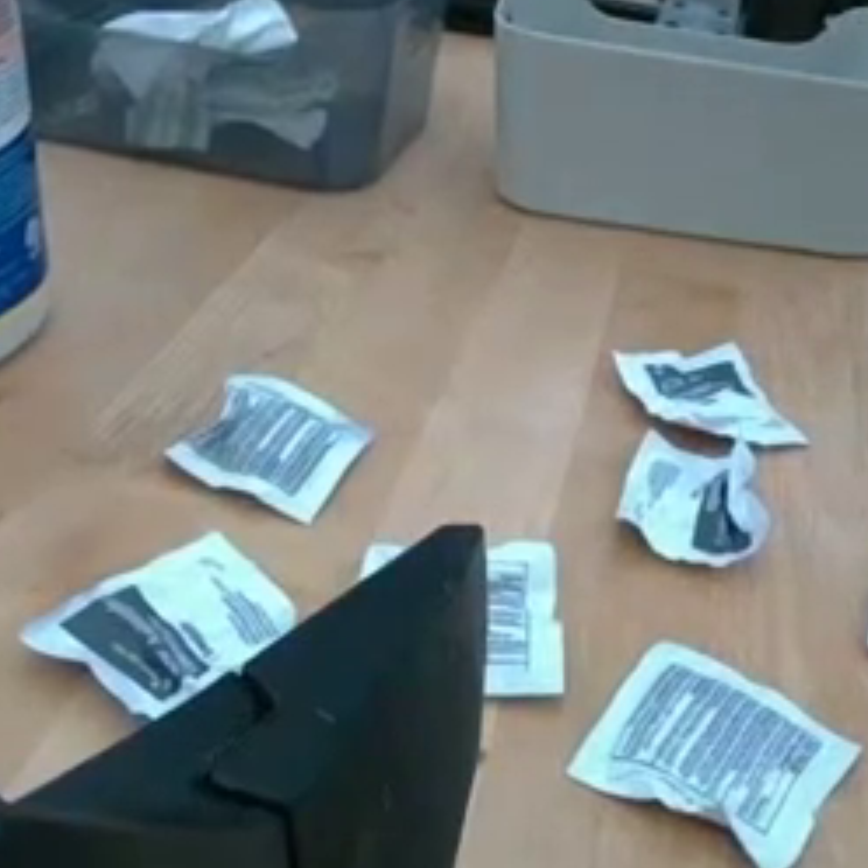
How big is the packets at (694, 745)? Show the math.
Real size ≈ 5.3 cm
Endpoints: (611, 703), (820, 809)
Size in pixels = sqrt((820 - 611)^2 + (809 - 703)^2) = 234 px
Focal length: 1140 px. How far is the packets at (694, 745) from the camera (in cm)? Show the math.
Depth = focal length * real size / size in pixels = 1140 * 5.3 / 234 = 25.8 cm
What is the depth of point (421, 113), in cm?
55.7
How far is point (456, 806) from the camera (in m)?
0.092
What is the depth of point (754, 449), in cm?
37.0
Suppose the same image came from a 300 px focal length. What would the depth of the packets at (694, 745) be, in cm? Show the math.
Depth = focal length * real size / size in pixels = 300 * 5.3 / 234 = 6.8 cm
